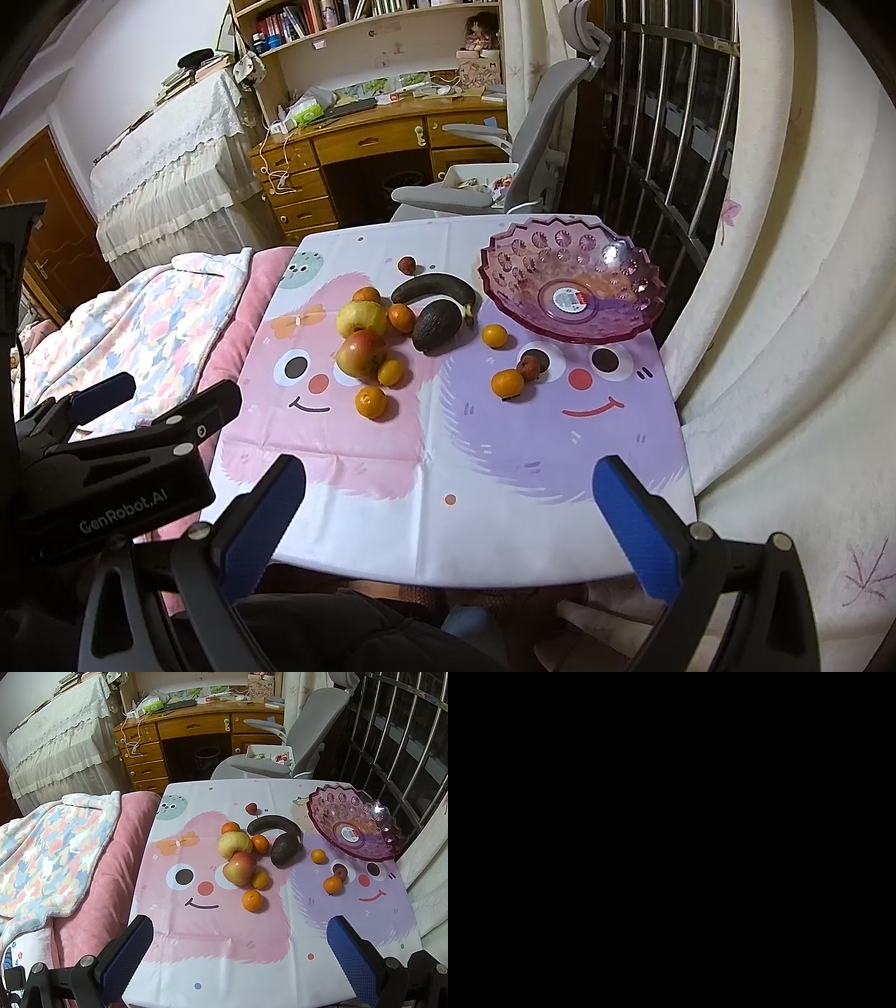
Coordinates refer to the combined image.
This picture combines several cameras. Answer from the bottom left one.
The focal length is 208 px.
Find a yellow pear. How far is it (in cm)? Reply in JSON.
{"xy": [234, 844], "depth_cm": 41.8}
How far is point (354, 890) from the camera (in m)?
0.41
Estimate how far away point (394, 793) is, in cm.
55.5
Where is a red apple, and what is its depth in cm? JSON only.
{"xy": [239, 868], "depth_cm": 38.9}
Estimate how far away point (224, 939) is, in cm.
36.5
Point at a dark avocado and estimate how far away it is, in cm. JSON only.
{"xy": [284, 849], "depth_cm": 42.6}
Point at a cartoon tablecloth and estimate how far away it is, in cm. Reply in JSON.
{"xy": [225, 943], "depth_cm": 36.0}
